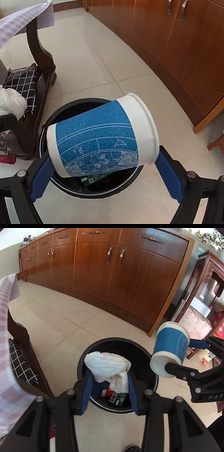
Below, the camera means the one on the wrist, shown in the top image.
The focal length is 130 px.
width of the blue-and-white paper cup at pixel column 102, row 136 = 5.6 centimeters.
